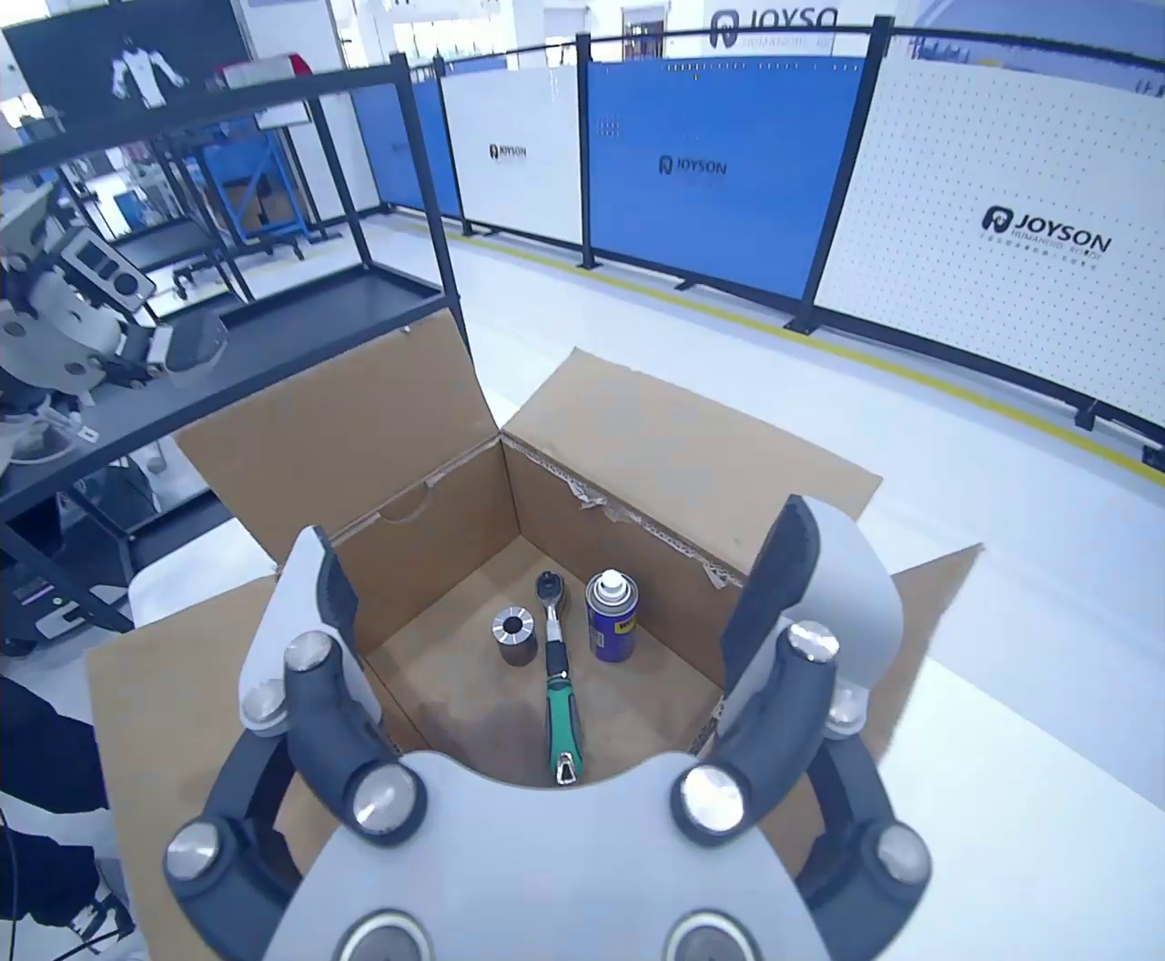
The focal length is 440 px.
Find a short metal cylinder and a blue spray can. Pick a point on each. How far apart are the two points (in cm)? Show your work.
Short metal cylinder: pixel (515, 637), depth ≈ 39.1 cm
Blue spray can: pixel (608, 618), depth ≈ 35.2 cm
Difference across the image ≈ 8.5 cm
Depth difference = 39.1 - 35.2 = 3.9 cm
Total distance = sqrt(difference across the image^2 + depth difference^2) = sqrt(8.5^2 + 3.9^2) = 9.4 cm
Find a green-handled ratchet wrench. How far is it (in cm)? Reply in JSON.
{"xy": [556, 673], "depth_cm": 39.4}
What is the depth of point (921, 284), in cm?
172.2
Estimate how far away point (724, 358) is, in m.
1.99
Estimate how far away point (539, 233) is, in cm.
309.4
